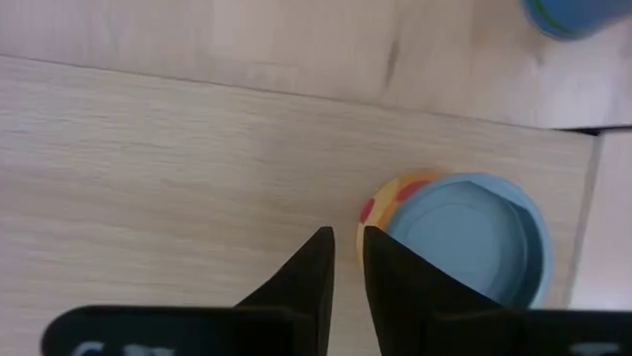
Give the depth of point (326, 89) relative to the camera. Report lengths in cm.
Estimated at 18.0 centimetres.
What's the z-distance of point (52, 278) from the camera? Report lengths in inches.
5.2 inches or so.
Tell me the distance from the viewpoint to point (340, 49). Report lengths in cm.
Approximately 17.9 centimetres.
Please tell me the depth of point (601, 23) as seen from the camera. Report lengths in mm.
Maybe 167 millimetres.
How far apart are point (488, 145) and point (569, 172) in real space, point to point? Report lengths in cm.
It's about 4.3 centimetres.
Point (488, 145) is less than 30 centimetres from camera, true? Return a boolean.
true
